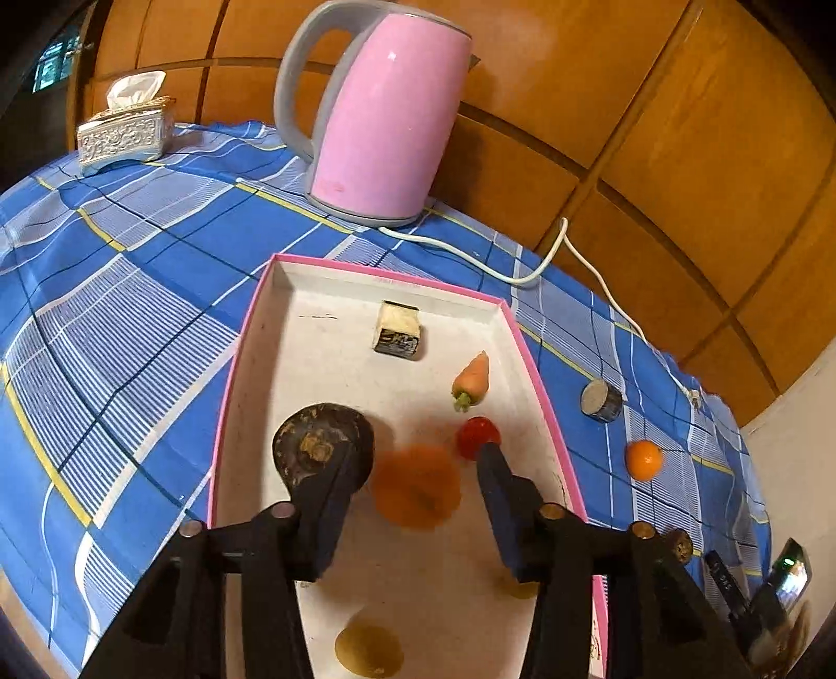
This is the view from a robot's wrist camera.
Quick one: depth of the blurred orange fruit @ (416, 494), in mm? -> About 152 mm
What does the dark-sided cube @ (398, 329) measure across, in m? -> About 0.028 m
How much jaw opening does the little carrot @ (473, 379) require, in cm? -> About 2.2 cm
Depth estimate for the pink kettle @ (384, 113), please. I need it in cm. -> About 22.4 cm
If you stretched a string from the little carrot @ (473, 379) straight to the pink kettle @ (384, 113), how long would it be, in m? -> About 0.246 m
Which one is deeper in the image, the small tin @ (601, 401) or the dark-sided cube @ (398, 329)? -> The small tin
